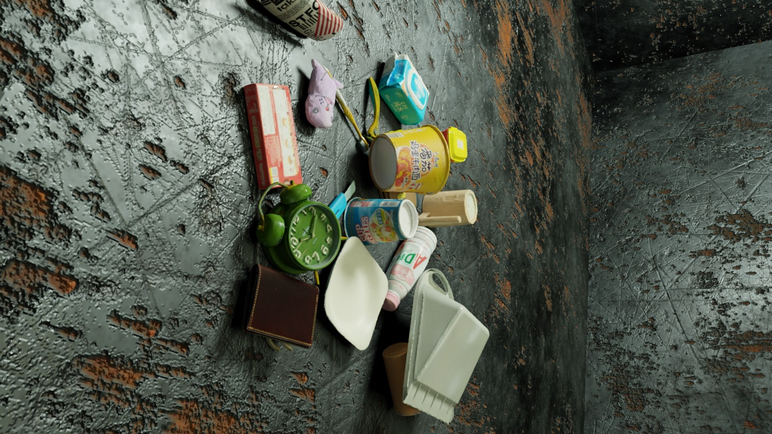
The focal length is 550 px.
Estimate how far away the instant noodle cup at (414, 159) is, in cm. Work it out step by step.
Edges: (368, 159), (450, 159)
Real span across the view ≈ 15.6 cm
Span in the image = 450 - 368 = 82 px
Distance from the camera = focal length × real span / span in the image = 550 × 15.6 / 82 = 104.6 cm
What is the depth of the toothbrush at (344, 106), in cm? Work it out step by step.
Edges: (326, 68), (367, 153)
Real span across the view ≈ 17.1 cm
Span in the image = √((367 - 326)² + (153 - 68)²) = 94 px
Distance from the camera = focal length × real span / span in the image = 550 × 17.1 / 94 = 100.1 cm
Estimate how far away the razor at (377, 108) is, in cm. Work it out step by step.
Edges: (373, 78), (372, 141)
Real span across the view ≈ 12.2 cm
Span in the image = √((373 - 372)² + (141 - 78)²) = 63 px
Distance from the camera = focal length × real span / span in the image = 550 × 12.2 / 63 = 106.5 cm
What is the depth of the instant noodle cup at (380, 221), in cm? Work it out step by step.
Edges: (342, 221), (418, 223)
Real span across the view ≈ 13.8 cm
Span in the image = √((418 - 342)² + (223 - 221)²) = 76 px
Distance from the camera = focal length × real span / span in the image = 550 × 13.8 / 76 = 99.9 cm
